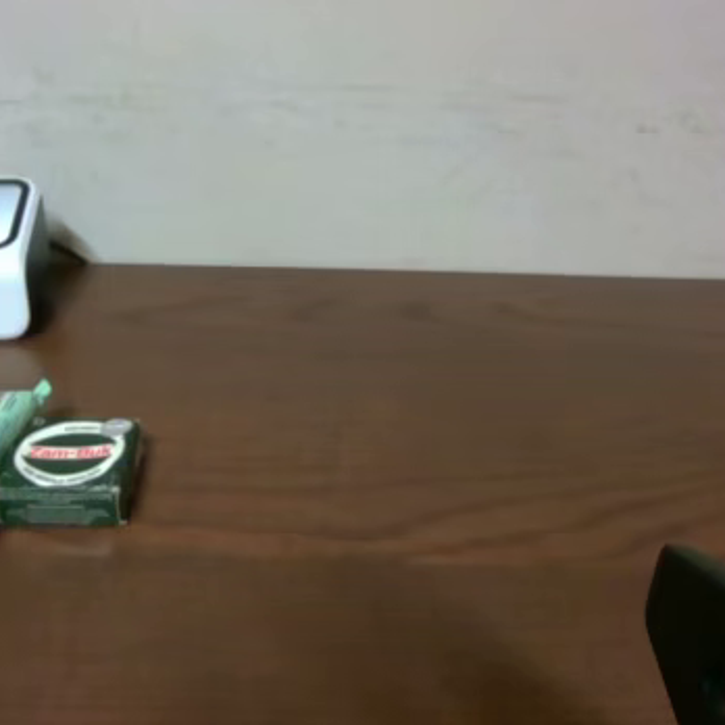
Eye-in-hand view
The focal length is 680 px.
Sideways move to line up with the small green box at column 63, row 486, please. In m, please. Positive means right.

-0.110

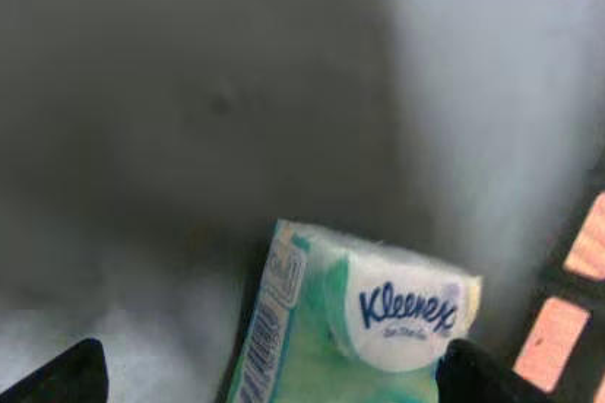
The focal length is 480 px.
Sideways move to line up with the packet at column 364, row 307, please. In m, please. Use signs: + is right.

+0.021

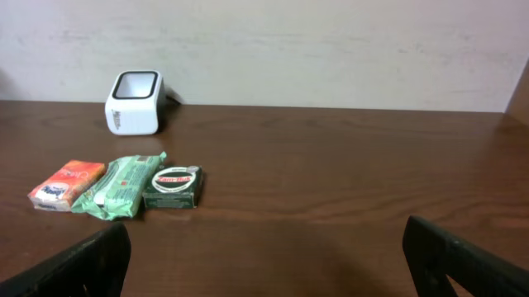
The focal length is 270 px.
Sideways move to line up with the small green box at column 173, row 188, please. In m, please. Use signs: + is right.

-0.109

